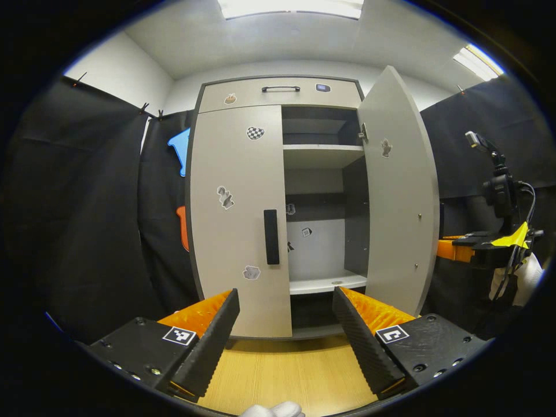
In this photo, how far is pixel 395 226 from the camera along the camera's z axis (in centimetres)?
32.6

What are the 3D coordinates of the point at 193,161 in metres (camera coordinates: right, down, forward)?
(-0.225, -0.141, 0.439)

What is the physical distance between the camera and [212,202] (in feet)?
1.444

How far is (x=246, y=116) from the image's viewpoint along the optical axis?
0.444 meters

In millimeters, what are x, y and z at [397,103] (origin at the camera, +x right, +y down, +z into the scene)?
(225, -233, 248)

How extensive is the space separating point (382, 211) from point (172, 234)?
95.0 centimetres

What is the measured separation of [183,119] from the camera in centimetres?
87.6

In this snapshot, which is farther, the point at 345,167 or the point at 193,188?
the point at 345,167

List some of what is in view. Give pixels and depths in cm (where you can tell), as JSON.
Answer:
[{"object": "pale wooden floor", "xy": [280, 376]}, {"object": "tall grey double-door shoe cabinet", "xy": [280, 208], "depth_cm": 44.3}]

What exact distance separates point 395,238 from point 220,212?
0.406m

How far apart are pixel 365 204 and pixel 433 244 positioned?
307mm

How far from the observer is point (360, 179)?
526 mm

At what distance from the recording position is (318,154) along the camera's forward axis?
50.3 cm

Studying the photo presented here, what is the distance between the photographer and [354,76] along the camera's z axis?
3.459ft

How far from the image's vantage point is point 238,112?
0.444m

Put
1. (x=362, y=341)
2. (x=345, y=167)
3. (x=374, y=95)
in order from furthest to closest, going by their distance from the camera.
(x=345, y=167) > (x=374, y=95) > (x=362, y=341)

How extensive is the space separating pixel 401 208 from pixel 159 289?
123.5 centimetres

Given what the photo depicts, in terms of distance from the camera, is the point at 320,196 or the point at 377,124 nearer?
the point at 377,124
